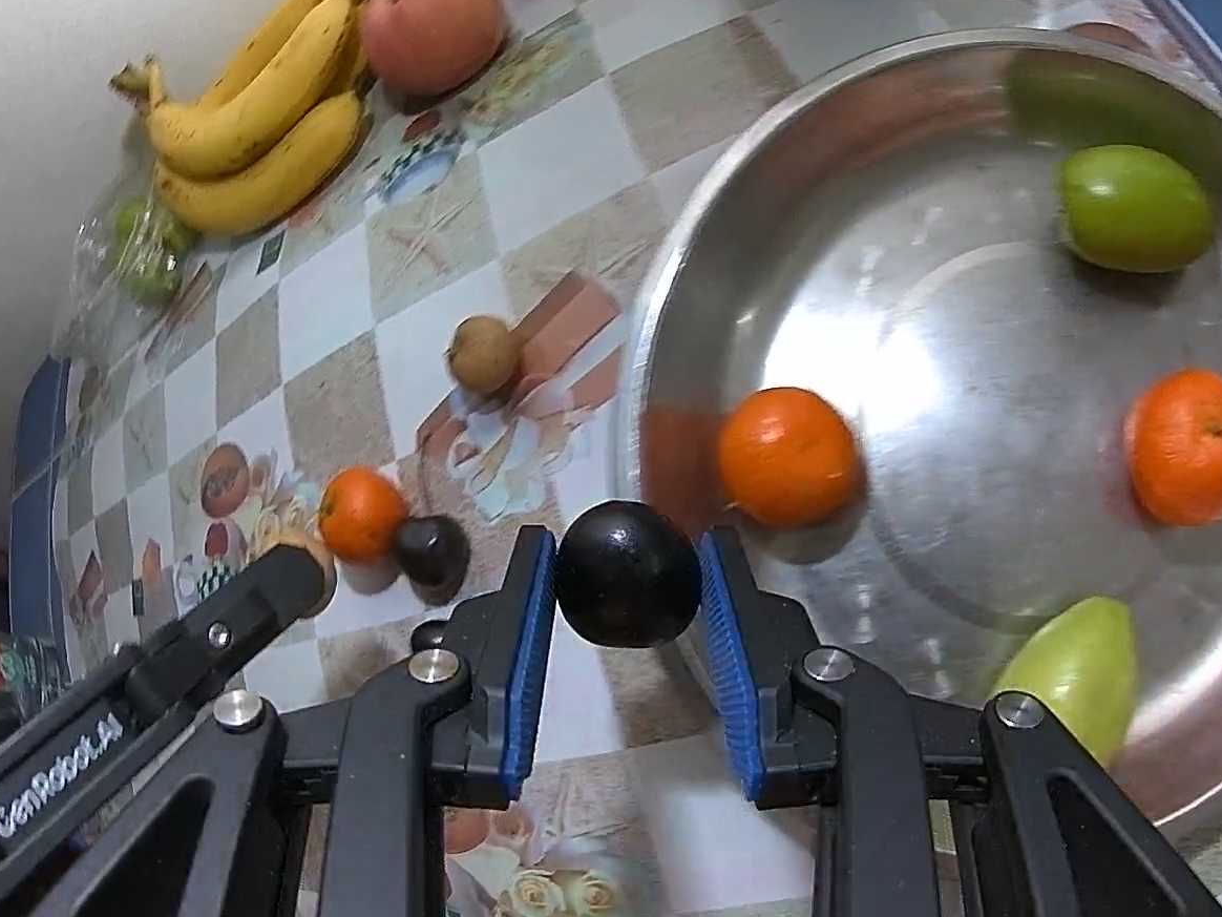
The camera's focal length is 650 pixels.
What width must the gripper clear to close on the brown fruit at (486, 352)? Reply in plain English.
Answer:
The brown fruit at (486, 352) has a width of 24 mm.
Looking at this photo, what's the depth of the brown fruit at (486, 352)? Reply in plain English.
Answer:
The camera sees the brown fruit at (486, 352) at a depth of 210 mm.
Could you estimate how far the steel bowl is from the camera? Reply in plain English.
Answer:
Seen from the camera, the steel bowl lies at a depth of 183 mm.
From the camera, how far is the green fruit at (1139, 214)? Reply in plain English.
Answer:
In camera coordinates, the green fruit at (1139, 214) has a depth of 126 mm.
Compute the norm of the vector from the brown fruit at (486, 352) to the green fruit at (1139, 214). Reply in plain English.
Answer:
Straight-line distance, the brown fruit at (486, 352) to the green fruit at (1139, 214): 204 mm.
